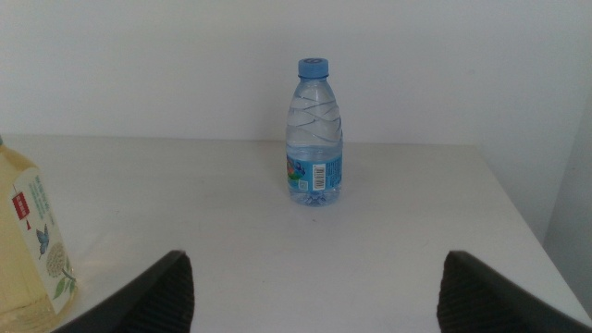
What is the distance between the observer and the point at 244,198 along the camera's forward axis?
516 mm

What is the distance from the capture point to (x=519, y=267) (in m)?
0.396

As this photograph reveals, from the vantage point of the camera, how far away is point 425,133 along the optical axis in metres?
0.646

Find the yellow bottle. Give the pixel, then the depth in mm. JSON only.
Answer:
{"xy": [27, 250], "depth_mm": 301}

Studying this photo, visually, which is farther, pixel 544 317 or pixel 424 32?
pixel 424 32

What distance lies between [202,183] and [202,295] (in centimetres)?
20.2

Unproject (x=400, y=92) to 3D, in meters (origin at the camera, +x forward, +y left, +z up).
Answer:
(0.619, -0.156, 0.108)

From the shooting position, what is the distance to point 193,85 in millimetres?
641

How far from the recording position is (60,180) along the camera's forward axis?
55.0cm

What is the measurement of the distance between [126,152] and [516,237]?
529mm

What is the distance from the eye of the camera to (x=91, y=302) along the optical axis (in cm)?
36.8

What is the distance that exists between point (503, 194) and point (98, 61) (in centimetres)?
60.0

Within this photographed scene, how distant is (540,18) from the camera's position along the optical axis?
554 millimetres

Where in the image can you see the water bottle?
(314, 139)

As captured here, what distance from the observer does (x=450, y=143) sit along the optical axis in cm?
64.9

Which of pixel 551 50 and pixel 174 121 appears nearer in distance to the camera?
pixel 551 50

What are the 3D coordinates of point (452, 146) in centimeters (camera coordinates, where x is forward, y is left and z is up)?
(65.0, -24.3, 3.0)

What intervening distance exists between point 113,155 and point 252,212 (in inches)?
10.26

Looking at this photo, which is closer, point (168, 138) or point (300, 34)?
point (300, 34)
